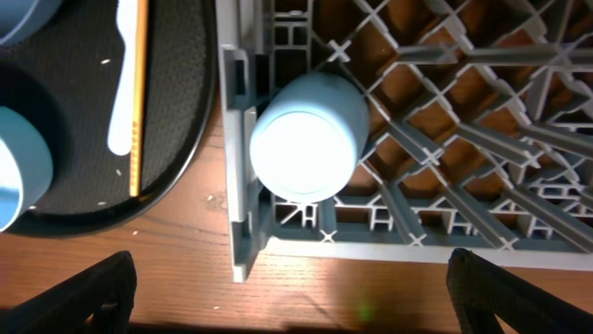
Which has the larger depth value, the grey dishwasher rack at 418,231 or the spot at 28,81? the spot at 28,81
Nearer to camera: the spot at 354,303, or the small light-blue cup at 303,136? the small light-blue cup at 303,136
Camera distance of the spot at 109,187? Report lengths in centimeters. approx. 28.3 centimeters
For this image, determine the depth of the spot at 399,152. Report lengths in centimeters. approx. 25.8 centimeters
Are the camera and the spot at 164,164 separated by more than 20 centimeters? yes
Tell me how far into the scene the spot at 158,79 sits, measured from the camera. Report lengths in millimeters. approx. 246 millimeters
